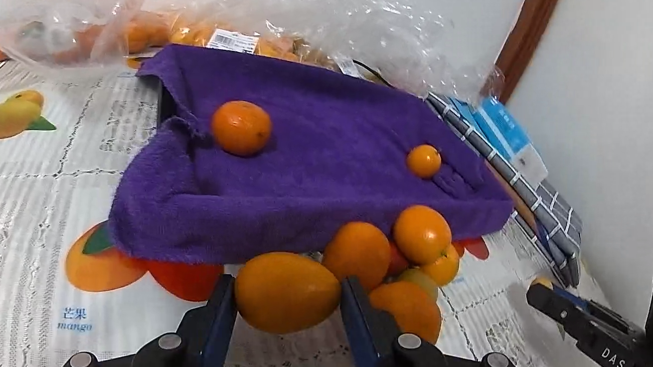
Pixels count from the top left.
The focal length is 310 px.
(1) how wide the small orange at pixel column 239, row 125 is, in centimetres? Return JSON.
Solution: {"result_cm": 4.1}
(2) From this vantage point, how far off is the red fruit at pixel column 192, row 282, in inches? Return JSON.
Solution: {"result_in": 5.5}
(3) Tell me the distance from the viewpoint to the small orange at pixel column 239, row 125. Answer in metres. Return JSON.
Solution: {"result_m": 0.194}
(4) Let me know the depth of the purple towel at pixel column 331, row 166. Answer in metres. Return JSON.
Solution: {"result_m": 0.241}
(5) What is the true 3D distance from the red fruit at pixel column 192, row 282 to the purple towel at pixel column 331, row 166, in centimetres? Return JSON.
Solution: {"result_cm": 14.7}
